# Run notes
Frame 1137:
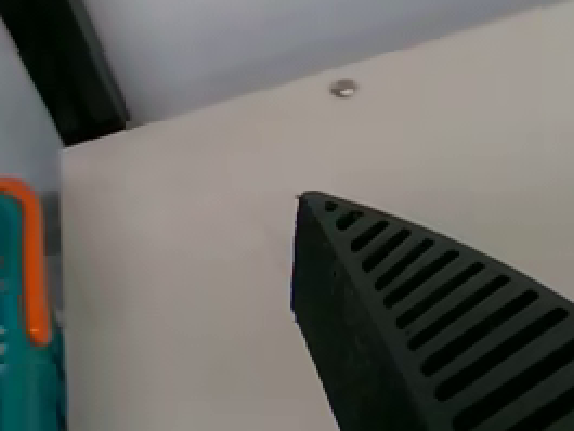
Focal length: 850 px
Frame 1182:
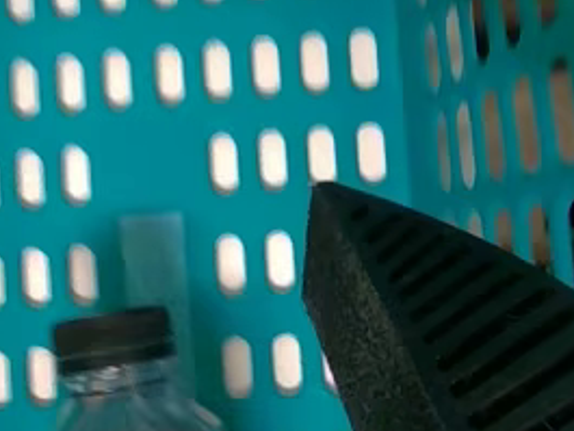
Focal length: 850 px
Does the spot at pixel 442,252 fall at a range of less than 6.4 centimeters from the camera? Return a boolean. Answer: false
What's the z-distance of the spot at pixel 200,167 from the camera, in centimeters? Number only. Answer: 31.6
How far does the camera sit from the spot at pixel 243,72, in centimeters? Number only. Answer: 31.9
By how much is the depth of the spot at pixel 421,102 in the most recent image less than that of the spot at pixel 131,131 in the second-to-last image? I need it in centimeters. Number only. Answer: 16.9
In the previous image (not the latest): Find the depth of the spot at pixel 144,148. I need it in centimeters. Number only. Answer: 47.1
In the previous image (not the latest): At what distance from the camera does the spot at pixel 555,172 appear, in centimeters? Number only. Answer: 42.0
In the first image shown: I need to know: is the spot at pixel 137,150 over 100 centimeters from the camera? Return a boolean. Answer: false
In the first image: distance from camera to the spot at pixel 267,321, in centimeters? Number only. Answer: 39.1
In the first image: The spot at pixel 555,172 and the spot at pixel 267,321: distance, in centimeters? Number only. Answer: 15.1
